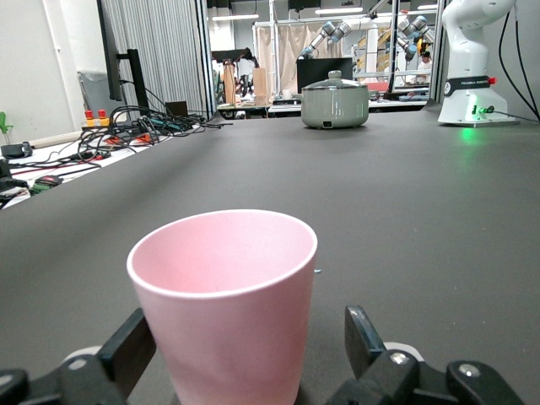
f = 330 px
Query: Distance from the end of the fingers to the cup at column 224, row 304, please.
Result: 0.074 meters from the fingertips.
